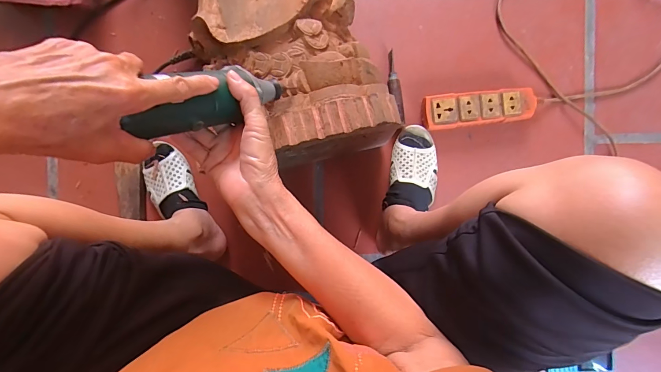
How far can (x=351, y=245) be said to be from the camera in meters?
0.654

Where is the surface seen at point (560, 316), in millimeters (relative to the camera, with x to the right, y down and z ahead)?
(155, 87, 226)

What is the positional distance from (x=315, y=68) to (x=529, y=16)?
18.91 inches

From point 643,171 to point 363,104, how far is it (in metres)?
0.278

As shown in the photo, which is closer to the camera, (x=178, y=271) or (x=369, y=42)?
(x=178, y=271)

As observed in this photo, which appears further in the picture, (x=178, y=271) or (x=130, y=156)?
(x=178, y=271)

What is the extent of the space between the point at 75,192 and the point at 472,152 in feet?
2.547

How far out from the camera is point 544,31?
0.646 m

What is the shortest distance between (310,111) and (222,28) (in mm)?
172

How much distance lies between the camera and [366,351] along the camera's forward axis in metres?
0.290

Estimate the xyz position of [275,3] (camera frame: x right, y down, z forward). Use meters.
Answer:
(-0.075, -0.248, 0.457)

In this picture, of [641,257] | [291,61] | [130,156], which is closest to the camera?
[641,257]

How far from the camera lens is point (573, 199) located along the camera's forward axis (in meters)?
0.227

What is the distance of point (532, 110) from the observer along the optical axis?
2.017 feet

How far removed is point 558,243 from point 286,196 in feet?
0.735

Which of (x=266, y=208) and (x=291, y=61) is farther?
(x=291, y=61)

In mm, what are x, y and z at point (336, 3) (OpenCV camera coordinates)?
(8, -260, 479)

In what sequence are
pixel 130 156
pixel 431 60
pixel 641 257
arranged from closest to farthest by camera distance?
1. pixel 641 257
2. pixel 130 156
3. pixel 431 60

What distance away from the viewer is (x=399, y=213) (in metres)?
0.554

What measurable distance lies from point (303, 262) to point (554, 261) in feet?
0.670

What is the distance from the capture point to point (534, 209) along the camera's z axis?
0.247 m

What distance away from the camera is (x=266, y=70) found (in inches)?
17.63

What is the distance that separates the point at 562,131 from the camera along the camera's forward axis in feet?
2.078
